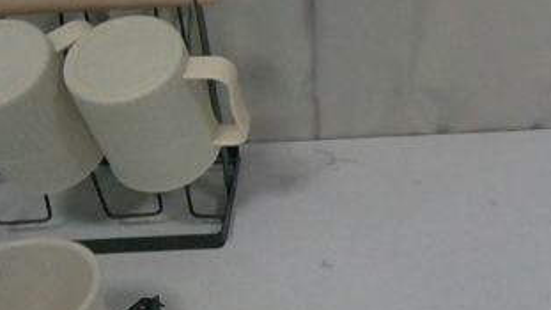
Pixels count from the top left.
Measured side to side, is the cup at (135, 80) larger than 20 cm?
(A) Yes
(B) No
B
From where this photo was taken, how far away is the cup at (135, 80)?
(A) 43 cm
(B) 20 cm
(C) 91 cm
A
